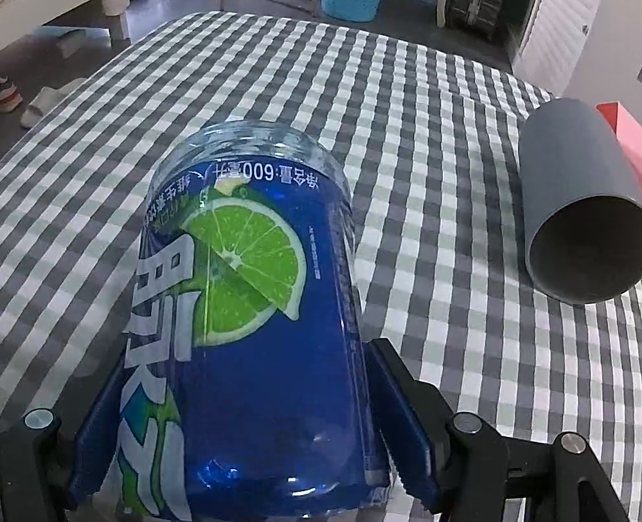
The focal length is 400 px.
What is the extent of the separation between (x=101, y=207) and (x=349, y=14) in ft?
6.220

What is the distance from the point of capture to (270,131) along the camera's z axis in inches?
4.52

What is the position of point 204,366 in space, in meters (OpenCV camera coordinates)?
(-0.023, 0.021, 0.075)

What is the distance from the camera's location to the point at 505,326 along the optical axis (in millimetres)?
167

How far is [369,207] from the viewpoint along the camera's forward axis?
197 millimetres

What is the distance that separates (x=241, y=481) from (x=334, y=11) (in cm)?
201.6

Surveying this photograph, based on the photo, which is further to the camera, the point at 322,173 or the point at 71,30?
the point at 71,30

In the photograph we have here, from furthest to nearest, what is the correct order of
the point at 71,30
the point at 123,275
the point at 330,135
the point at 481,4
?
the point at 481,4 > the point at 71,30 > the point at 330,135 > the point at 123,275

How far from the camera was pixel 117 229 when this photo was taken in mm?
164

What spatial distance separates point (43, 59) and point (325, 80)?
1.639 m

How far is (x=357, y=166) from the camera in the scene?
0.702 feet

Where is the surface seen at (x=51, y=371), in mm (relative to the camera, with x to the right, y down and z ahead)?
(-100, 44, 121)

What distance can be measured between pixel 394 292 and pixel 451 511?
0.380 feet

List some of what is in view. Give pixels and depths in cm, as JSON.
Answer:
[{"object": "grey cup", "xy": [582, 218], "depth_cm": 19.6}, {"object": "checked table", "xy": [49, 193], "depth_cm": 17.0}, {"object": "blue lime label", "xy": [248, 321], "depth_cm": 8.1}]

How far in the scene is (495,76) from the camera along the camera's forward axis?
1.054 feet

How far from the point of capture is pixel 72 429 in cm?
6.4

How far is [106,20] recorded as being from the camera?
122.3 cm

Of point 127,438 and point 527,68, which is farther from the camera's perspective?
point 527,68
